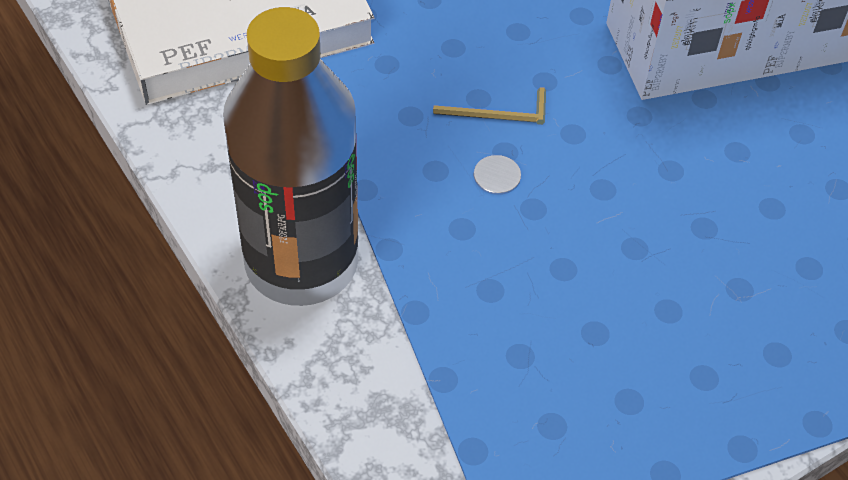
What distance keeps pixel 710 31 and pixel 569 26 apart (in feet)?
0.31

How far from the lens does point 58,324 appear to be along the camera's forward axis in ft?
4.50

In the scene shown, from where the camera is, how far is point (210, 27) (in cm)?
74.9

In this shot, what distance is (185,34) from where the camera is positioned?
74.5 cm

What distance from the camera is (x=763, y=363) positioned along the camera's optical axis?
661 mm

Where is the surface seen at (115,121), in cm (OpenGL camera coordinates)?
(-16.8, 6.5, -74.0)

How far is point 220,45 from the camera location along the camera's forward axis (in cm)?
74.1

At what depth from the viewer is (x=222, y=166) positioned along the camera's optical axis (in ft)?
2.38

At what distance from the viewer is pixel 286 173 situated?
0.59 meters

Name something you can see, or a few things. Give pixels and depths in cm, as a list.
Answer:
- hex key (499, 114): 74.1 cm
- coin (497, 174): 72.0 cm

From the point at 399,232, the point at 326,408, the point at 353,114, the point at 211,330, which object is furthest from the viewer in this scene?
the point at 211,330

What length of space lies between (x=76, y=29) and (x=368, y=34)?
16.8 cm

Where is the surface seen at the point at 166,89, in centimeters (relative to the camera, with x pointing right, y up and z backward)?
(-14.1, 8.2, -74.3)

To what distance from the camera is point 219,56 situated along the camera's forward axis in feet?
2.42

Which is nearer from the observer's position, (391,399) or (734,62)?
(391,399)

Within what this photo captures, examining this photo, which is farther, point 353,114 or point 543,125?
point 543,125

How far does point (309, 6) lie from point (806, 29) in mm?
274

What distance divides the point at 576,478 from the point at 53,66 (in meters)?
1.11
